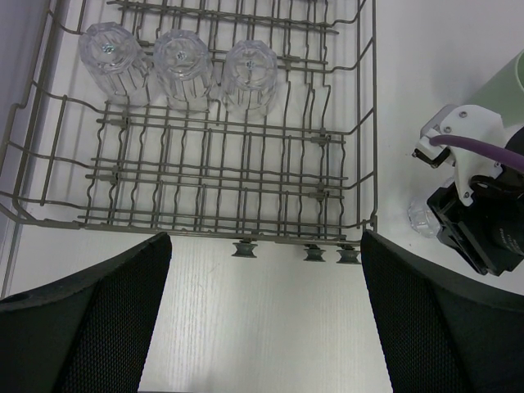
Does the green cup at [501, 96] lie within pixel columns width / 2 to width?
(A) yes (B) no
(A)

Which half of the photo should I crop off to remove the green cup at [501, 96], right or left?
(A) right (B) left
(A)

